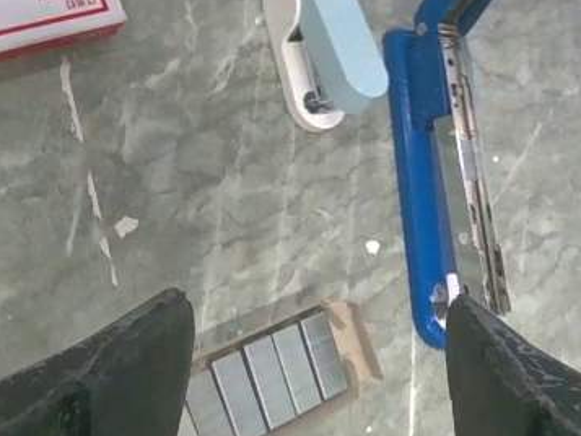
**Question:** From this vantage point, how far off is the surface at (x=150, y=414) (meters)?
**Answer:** 0.120

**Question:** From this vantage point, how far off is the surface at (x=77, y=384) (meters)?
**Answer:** 0.095

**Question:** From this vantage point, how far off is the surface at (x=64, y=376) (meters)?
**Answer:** 0.099

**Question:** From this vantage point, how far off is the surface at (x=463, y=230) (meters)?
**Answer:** 0.312

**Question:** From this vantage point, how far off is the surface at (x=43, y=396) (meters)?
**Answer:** 0.091

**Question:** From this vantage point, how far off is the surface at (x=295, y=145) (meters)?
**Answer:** 0.302

